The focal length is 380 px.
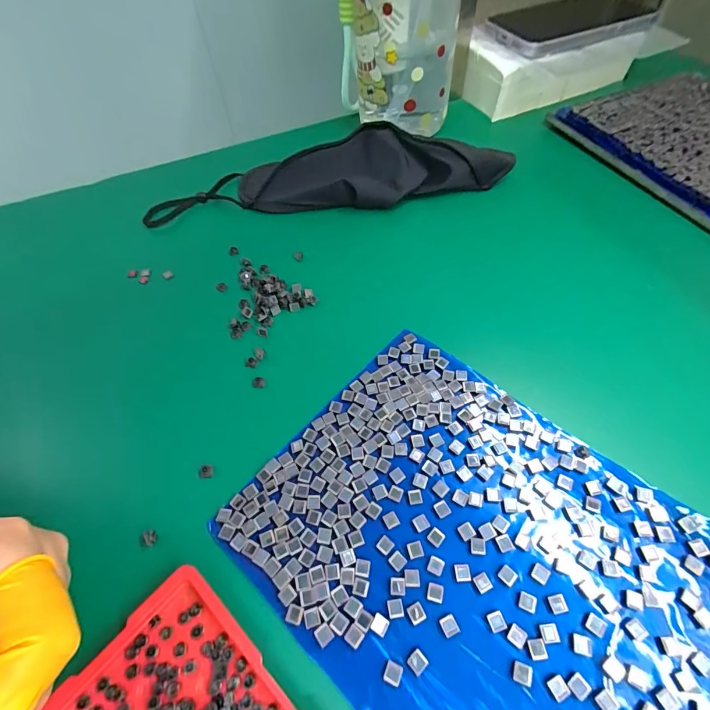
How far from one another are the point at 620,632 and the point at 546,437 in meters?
0.080

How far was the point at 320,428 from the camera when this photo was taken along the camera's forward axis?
0.646ft

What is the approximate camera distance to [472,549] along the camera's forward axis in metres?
0.164

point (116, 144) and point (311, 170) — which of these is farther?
point (116, 144)

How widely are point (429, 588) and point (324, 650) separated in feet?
0.155

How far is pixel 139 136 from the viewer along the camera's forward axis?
454mm

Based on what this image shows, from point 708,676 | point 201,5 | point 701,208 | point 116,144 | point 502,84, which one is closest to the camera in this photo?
point 708,676

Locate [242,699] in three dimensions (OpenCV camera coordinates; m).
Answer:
(-0.042, 0.128, 0.141)

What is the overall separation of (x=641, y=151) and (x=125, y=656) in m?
0.454

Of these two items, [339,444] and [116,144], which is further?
[116,144]

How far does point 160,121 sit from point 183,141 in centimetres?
3.9

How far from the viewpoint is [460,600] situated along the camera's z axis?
6.10 inches

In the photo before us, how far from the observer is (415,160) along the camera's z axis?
0.293 m

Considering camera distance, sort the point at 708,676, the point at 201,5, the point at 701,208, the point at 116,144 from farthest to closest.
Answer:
the point at 116,144
the point at 701,208
the point at 201,5
the point at 708,676

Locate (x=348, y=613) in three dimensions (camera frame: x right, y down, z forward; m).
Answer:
(-0.002, 0.105, 0.153)

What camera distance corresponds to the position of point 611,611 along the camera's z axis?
0.494ft

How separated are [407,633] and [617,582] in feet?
0.291

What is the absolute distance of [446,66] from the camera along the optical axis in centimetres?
29.8

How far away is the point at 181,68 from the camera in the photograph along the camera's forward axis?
324mm

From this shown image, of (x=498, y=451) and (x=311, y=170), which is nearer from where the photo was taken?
(x=498, y=451)

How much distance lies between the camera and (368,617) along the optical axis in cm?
15.2

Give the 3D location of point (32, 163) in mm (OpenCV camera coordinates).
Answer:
(-431, -255, 506)

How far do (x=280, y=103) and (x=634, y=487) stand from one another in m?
0.421
